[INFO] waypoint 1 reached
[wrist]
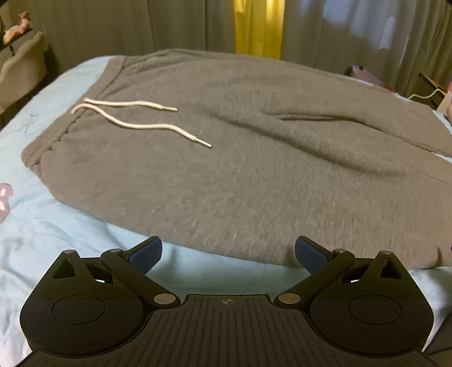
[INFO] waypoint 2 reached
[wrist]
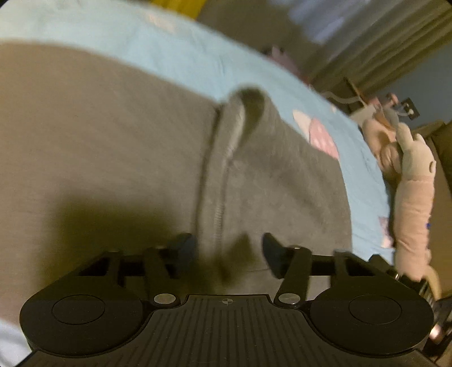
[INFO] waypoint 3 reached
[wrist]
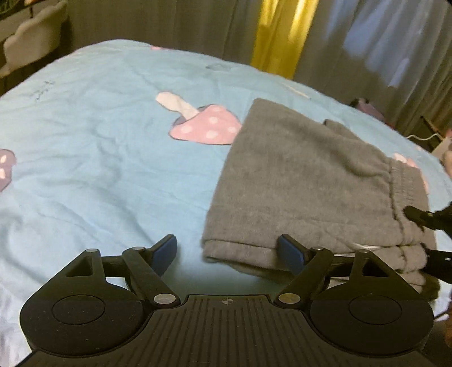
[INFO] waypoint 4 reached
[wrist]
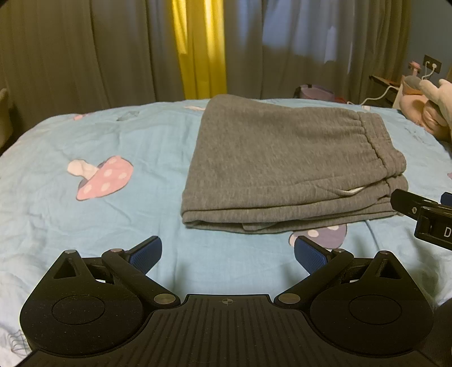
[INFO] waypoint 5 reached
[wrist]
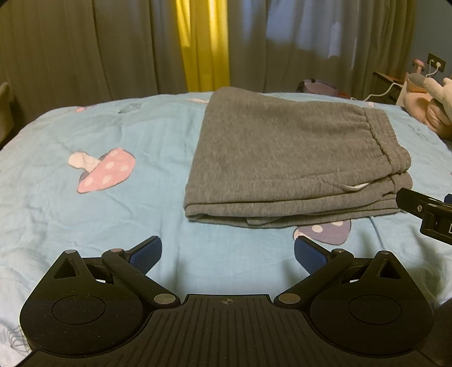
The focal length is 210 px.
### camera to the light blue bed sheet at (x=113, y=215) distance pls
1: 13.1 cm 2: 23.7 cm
2

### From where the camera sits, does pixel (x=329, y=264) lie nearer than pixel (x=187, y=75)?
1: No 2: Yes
2

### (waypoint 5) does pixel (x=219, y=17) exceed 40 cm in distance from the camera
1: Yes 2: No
1

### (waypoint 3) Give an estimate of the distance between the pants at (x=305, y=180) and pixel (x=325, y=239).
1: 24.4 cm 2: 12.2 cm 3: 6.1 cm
3

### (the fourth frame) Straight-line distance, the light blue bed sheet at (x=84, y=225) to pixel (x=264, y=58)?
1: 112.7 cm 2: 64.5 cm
1

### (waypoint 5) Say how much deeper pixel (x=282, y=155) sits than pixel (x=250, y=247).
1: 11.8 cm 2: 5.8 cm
2

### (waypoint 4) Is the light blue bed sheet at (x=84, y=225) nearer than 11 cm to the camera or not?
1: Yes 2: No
2

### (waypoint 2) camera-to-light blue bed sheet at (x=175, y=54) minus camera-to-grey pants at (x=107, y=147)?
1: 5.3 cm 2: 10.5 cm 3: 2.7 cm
2

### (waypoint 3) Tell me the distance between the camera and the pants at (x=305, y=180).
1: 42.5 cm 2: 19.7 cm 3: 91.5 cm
2

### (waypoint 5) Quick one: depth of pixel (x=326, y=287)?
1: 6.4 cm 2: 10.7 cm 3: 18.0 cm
1

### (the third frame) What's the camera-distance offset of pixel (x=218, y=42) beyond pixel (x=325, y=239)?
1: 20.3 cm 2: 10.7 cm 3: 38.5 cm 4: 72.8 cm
4

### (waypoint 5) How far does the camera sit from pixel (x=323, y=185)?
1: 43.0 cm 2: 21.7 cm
2

